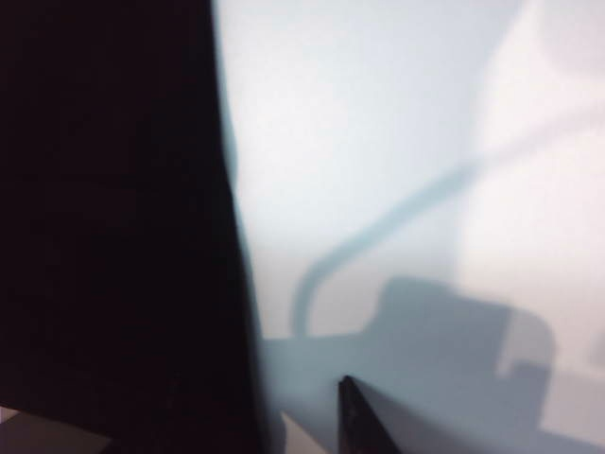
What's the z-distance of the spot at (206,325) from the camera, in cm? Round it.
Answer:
Close to 11 cm.
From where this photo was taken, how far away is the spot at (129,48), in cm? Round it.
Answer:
10 cm, roughly.
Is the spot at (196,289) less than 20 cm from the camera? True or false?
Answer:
true
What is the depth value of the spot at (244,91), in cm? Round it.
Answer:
Roughly 9 cm from the viewpoint.
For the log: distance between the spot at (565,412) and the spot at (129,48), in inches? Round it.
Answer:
The distance is about 5 in.
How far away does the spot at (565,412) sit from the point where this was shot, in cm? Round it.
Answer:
Somewhere near 9 cm.
